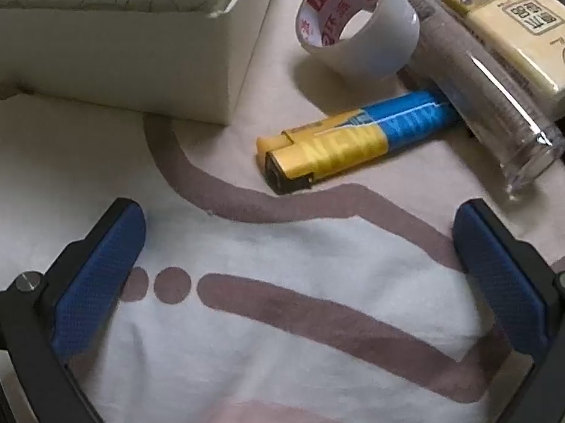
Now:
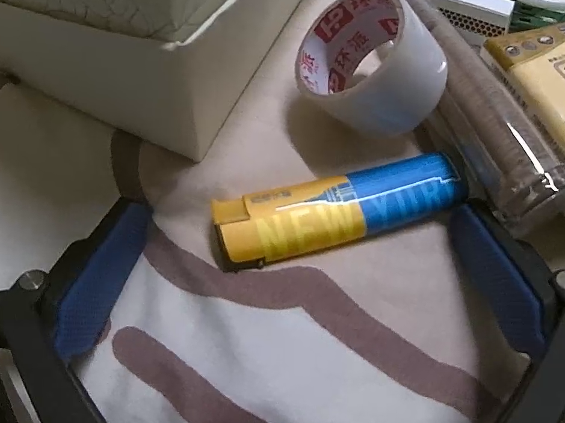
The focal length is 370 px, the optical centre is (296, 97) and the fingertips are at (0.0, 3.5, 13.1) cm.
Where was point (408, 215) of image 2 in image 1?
[417, 132]
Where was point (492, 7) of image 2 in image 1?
out of view
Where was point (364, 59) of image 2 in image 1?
[349, 22]
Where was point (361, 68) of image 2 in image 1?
[347, 30]
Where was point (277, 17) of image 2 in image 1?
[263, 0]
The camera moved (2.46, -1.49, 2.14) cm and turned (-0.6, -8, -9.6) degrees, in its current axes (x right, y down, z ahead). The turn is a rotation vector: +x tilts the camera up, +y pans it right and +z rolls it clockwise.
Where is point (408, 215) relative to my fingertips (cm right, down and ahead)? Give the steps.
Same point in image 1: (417, 132)
Lens distortion: too large to triangulate
Depth ≈ 9.9 cm
Right of the camera ≈ 3.2 cm
Down from the camera ≈ 3.4 cm
Offset = (right, down, depth) - fingertips = (3.2, 3.4, 9.9) - (0.0, 3.5, 13.1) = (3.2, -0.1, -3.2) cm
Between the fingers? maybe
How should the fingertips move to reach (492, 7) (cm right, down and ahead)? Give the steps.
Same point in image 1: out of view, so can't triangulate
Depth ≈ 13.8 cm
Right of the camera ≈ 8.3 cm
Down from the camera ≈ -3.8 cm
Offset = (right, down, depth) - fingertips = (8.3, -3.8, 13.8) - (0.0, 3.5, 13.1) = (8.3, -7.3, 0.7) cm
Between the fingers? no
